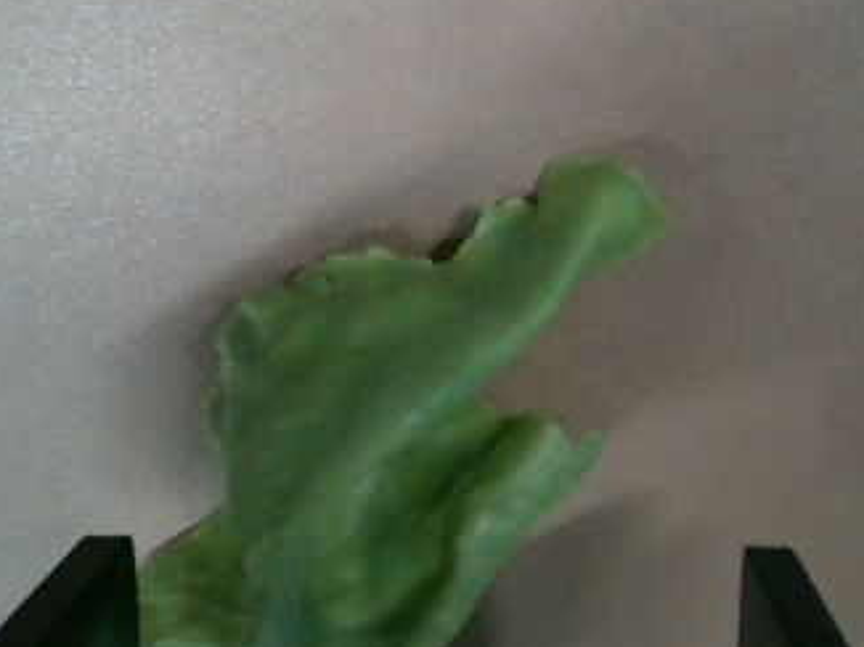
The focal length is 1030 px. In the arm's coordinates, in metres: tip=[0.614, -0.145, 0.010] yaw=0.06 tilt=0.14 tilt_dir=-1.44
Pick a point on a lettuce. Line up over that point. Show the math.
Lettuce: pixel (377, 491)
Going straight down, the gripper lands at: (443, 547)
Offset right in the image: about -0.007 m
Offset up in the image: about 0.026 m
Image right, in the arm's axes = (cos(yaw), sin(yaw)) = (cos(0.06), sin(0.06)) = (0.998, 0.060)
Image up, in the arm's axes = (-sin(yaw), cos(yaw)) = (-0.060, 0.998)
Move = offset right * image right + offset up * image up = -0.007 * (0.998, 0.060) + 0.026 * (-0.060, 0.998) = (-0.009, 0.026) m
New position = tip + move = (0.614, -0.145) + (-0.009, 0.026) = (0.605, -0.119) m
Length of the move = sqrt((-0.009)^2 + 0.026^2) = 0.028 m
Lined up before the move (within 0.02 m)? 0.028 >= 0.02, so no
